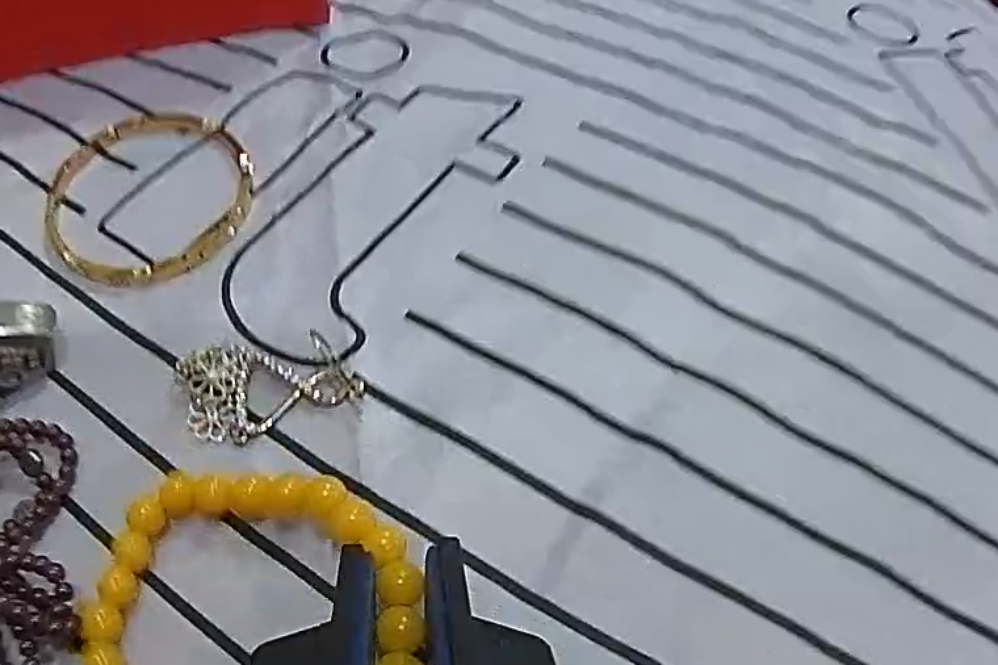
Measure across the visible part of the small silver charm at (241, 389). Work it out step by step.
Physical size: about 3.2 cm
Edges: (188, 406), (338, 361)
Size in pixels = sqrt((338 - 188)^2 + (406 - 361)^2) = 157 px
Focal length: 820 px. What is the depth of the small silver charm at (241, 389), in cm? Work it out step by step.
Depth = focal length * physical size / size in pixels = 820 * 3.2 / 157 = 16.7 cm
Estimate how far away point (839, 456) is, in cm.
14.1
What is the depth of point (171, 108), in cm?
22.1
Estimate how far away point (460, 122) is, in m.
0.20
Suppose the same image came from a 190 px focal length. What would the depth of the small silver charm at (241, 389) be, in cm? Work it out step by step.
Depth = focal length * physical size / size in pixels = 190 * 3.2 / 157 = 3.9 cm
